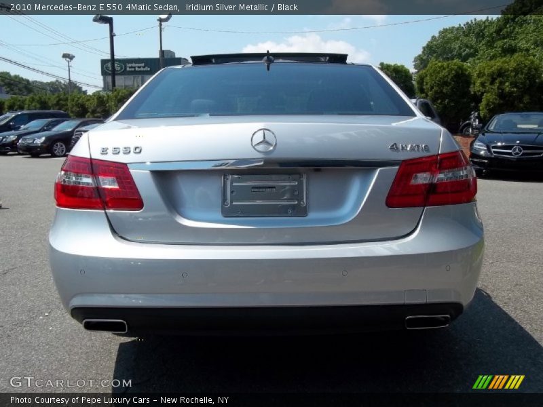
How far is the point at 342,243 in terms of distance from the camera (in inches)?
95.2

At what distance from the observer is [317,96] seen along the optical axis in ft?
10.5

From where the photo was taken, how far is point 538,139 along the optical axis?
446 inches

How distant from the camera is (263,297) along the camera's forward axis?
237 cm

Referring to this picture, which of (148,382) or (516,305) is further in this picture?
(516,305)

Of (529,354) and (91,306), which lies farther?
(529,354)

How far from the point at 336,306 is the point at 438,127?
0.99 meters

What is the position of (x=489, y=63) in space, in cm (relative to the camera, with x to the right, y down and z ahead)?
(862, -554, 2205)

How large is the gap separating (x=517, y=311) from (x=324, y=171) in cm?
223

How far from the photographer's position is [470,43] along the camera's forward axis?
73.6 metres

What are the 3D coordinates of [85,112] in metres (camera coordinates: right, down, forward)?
(-13.79, -6.73, 41.47)

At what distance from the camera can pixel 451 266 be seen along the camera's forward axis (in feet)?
8.00

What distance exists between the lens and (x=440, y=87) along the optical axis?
2470 cm

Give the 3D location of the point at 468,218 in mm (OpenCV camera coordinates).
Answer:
(909, 67, 2574)

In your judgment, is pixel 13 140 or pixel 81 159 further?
pixel 13 140

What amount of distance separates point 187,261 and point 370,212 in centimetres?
82

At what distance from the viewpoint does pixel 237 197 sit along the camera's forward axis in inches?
96.2

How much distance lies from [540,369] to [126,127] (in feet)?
8.17

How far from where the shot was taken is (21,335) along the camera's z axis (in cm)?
353

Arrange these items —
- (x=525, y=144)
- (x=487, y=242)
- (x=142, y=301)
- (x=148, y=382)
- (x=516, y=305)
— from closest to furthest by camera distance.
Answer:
(x=142, y=301) < (x=148, y=382) < (x=516, y=305) < (x=487, y=242) < (x=525, y=144)

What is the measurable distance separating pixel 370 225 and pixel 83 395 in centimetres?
166

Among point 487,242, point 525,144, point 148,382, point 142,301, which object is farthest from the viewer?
point 525,144

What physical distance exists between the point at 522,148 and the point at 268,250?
10.3m
